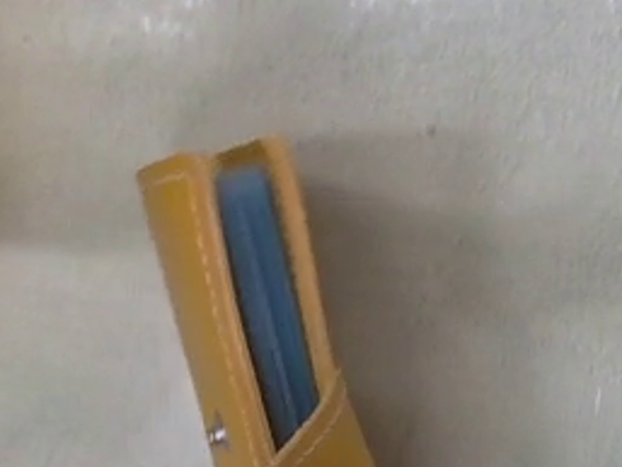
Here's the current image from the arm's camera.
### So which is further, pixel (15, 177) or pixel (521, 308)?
Pixel (15, 177).

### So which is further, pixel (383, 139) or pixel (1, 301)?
Pixel (1, 301).

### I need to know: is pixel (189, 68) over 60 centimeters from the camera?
No.

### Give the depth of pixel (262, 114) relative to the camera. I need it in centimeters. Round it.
24 centimeters.

